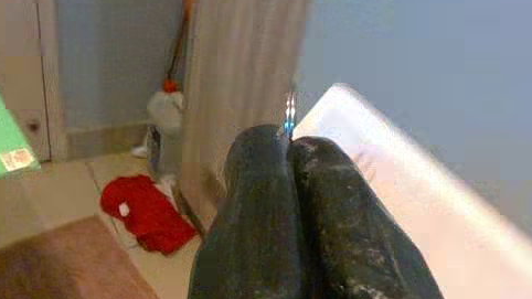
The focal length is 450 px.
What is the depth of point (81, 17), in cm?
109.3
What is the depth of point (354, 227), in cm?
6.3
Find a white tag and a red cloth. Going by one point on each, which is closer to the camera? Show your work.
White tag: pixel (18, 159), depth ~ 41.5 cm
Red cloth: pixel (153, 220), depth ~ 104.8 cm
Compare the depths: 41.5 < 104.8
Closer: white tag
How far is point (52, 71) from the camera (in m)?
1.121
